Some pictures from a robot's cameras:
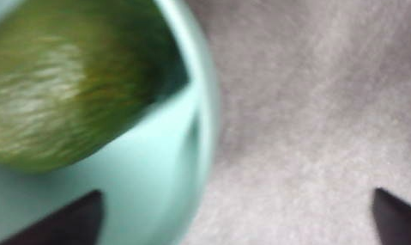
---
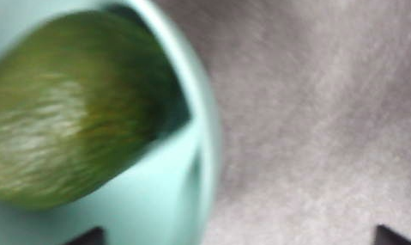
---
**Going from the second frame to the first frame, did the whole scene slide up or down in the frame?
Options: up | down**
up

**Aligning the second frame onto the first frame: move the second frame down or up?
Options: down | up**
up

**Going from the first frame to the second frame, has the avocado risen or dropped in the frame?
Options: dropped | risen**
dropped

